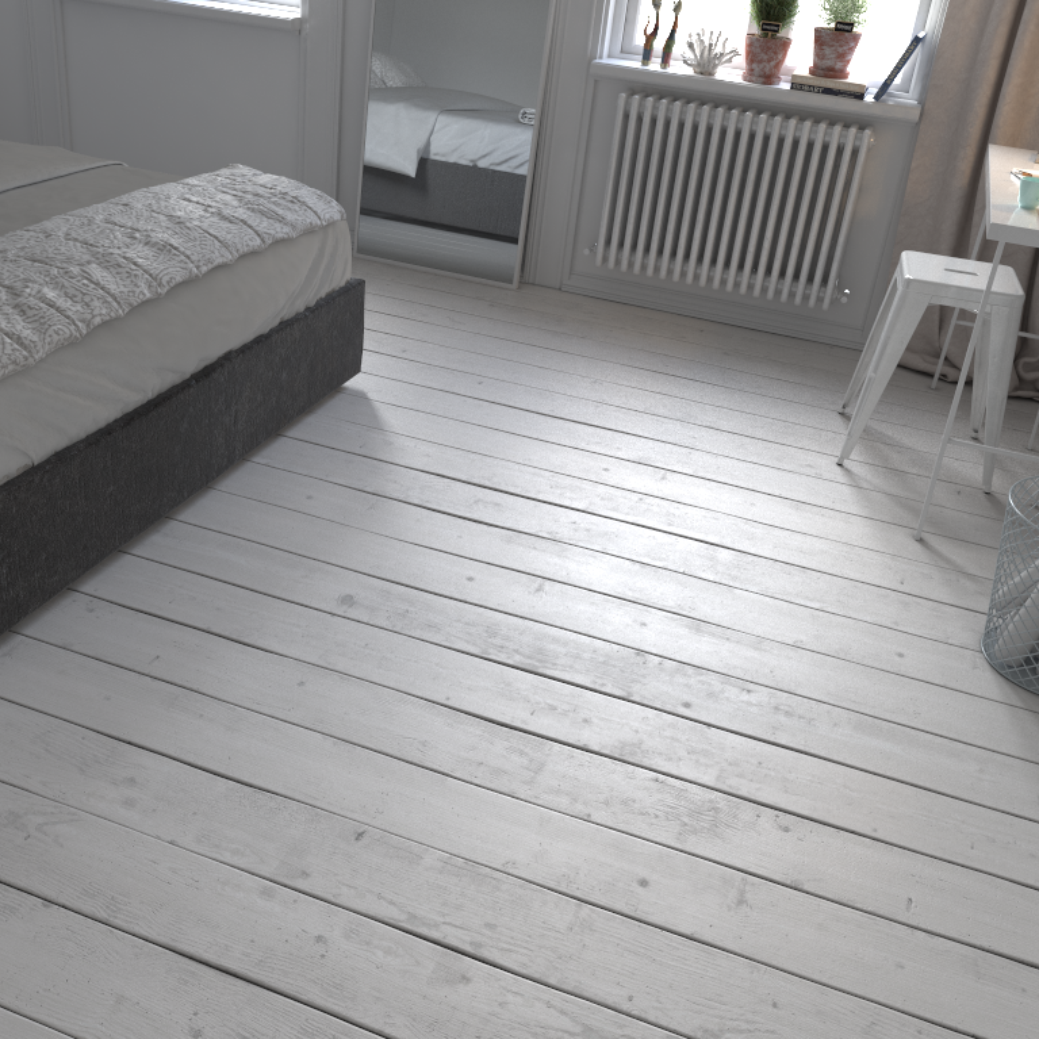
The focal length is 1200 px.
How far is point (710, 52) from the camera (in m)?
3.908
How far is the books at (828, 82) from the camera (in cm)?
389.4
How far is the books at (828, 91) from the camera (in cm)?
390.8
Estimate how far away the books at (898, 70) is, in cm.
380.4
